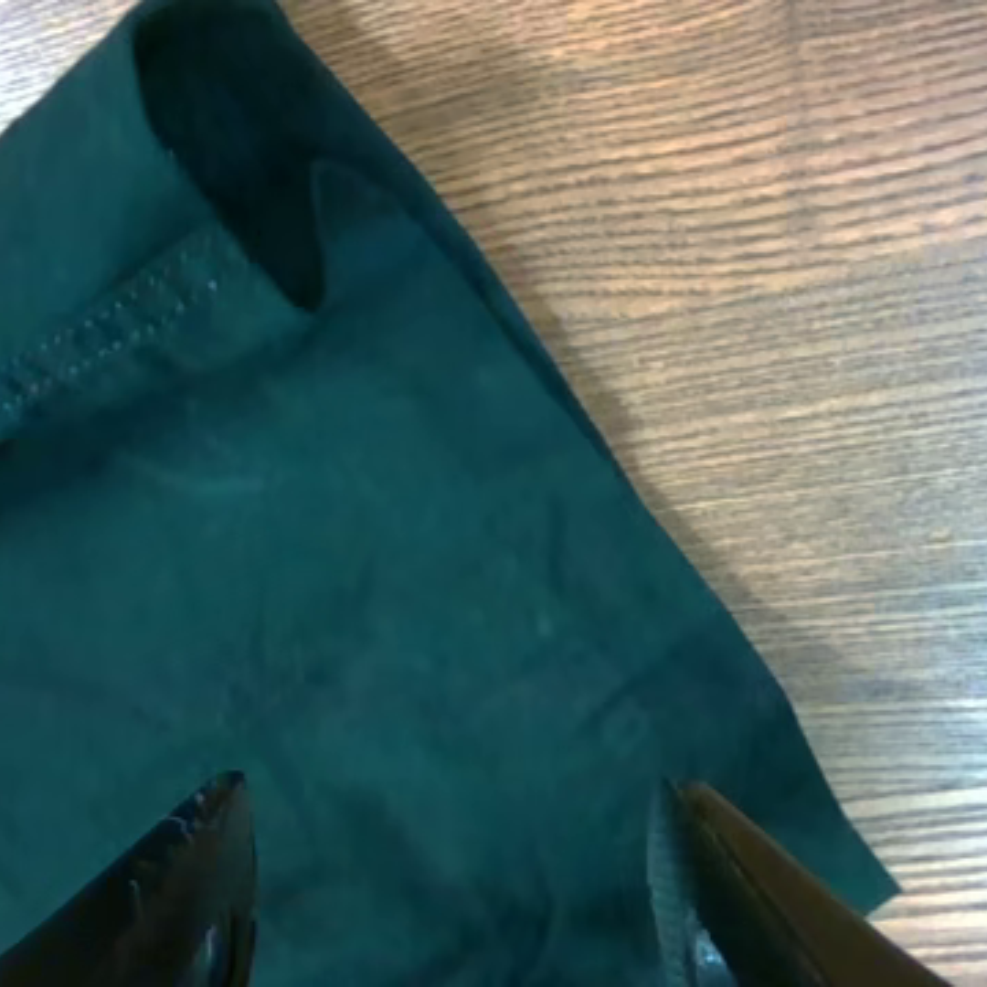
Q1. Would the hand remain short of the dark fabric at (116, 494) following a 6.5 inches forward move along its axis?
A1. No

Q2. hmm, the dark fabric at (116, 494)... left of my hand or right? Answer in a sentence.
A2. Horizontally, the dark fabric at (116, 494) is offset from the gripper to the left.

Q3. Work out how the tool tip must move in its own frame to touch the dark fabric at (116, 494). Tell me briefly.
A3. It's 3.5 inches left, 0.8 inches down and 5.0 inches forward.

